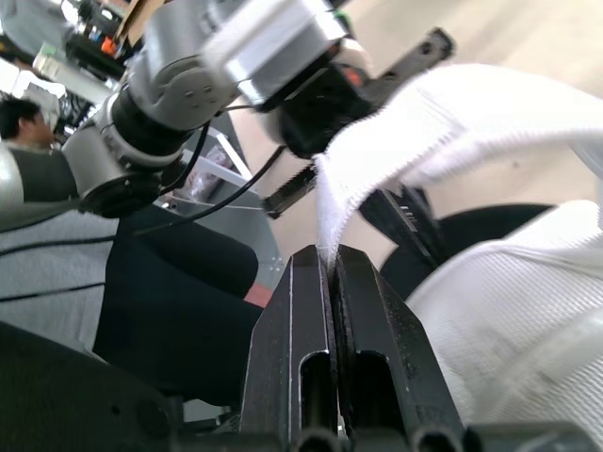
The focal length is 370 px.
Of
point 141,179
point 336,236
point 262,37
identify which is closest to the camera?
point 336,236

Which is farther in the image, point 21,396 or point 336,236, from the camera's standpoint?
point 21,396

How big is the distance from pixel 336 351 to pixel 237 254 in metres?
0.767

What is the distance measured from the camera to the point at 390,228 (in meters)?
0.160

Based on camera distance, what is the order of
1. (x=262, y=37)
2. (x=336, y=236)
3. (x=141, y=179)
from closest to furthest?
1. (x=336, y=236)
2. (x=262, y=37)
3. (x=141, y=179)

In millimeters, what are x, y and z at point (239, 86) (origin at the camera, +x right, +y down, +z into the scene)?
(-22, -50, 128)

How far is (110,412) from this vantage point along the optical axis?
236 millimetres

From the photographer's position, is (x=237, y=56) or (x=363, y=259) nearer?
(x=363, y=259)

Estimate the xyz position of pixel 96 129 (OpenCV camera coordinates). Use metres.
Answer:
(-0.157, -0.076, 0.275)

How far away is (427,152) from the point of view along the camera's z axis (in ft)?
0.242

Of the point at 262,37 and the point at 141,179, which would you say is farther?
the point at 141,179

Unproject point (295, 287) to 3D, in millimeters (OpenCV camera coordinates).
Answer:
(-1, 12, 73)

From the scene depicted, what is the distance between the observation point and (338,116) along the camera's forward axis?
15.7 centimetres

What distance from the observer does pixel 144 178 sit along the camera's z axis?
29.3 centimetres

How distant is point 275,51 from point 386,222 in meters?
0.082

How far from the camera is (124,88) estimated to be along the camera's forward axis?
243mm

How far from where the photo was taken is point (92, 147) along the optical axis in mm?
277

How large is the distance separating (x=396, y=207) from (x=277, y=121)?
70 millimetres

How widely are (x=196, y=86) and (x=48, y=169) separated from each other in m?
0.153

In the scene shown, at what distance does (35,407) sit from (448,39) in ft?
0.943

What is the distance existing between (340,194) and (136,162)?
240mm

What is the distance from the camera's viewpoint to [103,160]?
277 mm

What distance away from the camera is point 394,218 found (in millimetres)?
156
